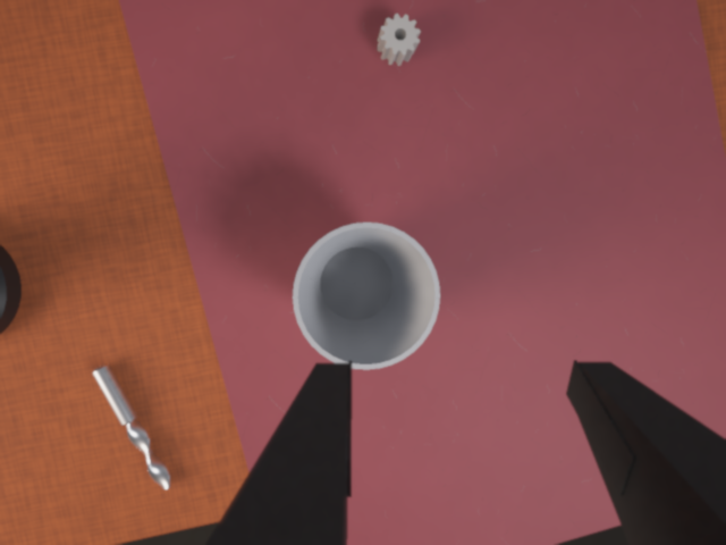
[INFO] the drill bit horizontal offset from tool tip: 19.0 centimetres left
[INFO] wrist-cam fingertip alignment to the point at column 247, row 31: 10.1 centimetres left, 4.8 centimetres up
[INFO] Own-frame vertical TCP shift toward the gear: Up
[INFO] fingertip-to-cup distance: 29.6 centimetres
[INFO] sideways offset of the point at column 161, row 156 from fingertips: 16.6 centimetres left
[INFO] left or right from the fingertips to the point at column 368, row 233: Left
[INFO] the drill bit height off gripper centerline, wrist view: 21.0 centimetres down
